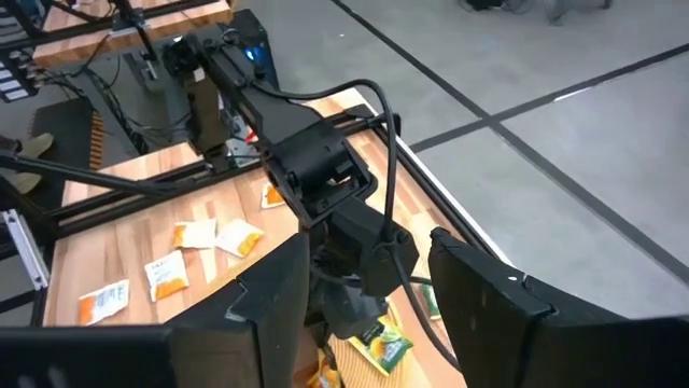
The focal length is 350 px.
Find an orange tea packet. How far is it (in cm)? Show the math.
Location: (166, 269)
Edges: (150, 282), (184, 267)
Size in the image = √((184 - 150)² + (282 - 267)²) = 37 px
Real size ≈ 6.4 cm
Depth = focal length · real size / size in the image = 350 · 6.4 / 37 = 60.5 cm
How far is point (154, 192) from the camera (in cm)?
72.8
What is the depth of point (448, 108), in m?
2.306
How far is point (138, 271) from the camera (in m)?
0.642
